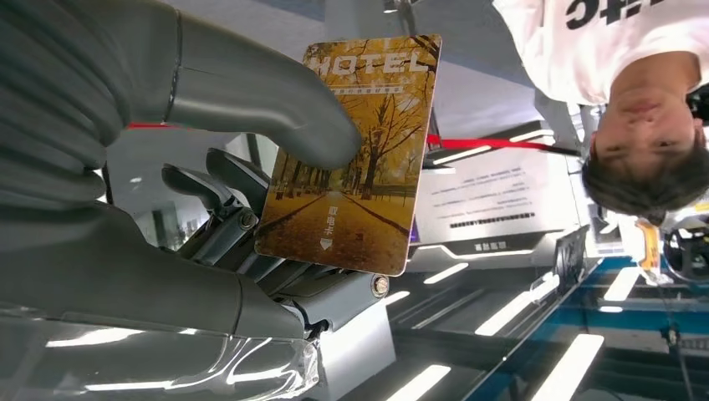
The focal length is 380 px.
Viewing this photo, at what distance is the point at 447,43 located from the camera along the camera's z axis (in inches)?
113.53

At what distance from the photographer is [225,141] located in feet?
14.101

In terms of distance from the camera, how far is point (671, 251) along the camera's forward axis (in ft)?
5.364

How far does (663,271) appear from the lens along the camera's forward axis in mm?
1633

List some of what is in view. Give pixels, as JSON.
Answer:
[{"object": "golden room key card", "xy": [350, 159]}]
